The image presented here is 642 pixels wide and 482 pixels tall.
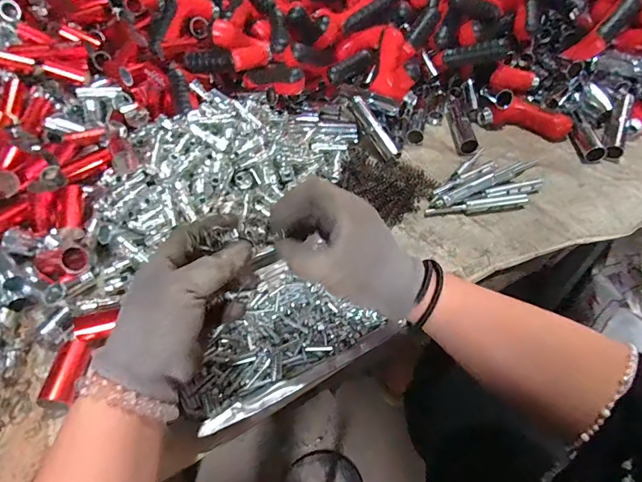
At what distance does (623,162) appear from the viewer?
62.0cm

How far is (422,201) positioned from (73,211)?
461 mm

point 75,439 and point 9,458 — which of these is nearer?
point 75,439

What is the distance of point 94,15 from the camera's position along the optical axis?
781 mm

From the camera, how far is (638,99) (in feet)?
2.171

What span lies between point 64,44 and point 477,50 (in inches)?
27.98

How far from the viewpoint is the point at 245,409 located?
1.220ft

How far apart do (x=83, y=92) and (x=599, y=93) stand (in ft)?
2.902

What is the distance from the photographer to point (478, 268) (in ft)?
1.600

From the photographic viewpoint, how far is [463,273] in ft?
1.594

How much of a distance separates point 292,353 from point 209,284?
0.496 ft

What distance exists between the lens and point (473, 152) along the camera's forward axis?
64.5 cm

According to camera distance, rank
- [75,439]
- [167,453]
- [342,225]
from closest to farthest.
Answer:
[75,439] → [342,225] → [167,453]

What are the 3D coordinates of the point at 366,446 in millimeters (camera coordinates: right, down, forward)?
(100, 451, 887)

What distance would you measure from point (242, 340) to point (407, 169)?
0.368m

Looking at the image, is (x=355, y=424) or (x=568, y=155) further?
(x=355, y=424)

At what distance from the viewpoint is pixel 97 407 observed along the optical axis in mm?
254

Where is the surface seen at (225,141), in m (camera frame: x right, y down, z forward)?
(-0.124, -0.129, 0.527)

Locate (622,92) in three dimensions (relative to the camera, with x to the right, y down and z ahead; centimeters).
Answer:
(51.2, -25.2, 67.9)

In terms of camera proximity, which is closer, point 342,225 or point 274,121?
point 342,225

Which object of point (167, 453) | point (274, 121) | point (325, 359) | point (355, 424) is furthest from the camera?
point (355, 424)

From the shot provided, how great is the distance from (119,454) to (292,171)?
0.388 metres

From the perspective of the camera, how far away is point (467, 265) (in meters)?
0.494
